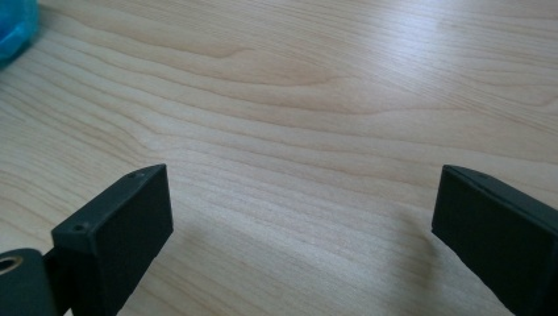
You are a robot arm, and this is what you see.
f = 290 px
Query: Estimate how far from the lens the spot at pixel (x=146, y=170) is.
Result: 8.1 centimetres.
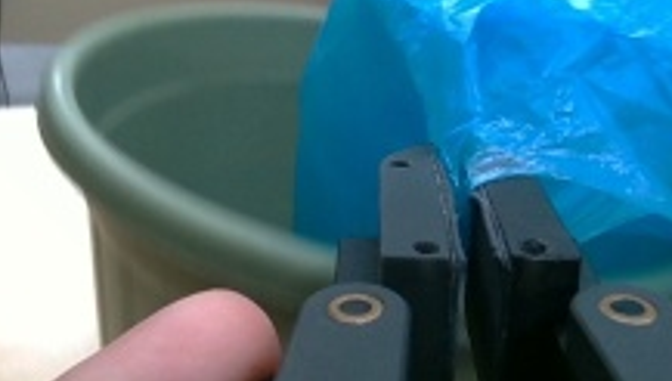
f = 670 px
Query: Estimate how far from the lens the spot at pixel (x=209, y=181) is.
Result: 30.1 centimetres.
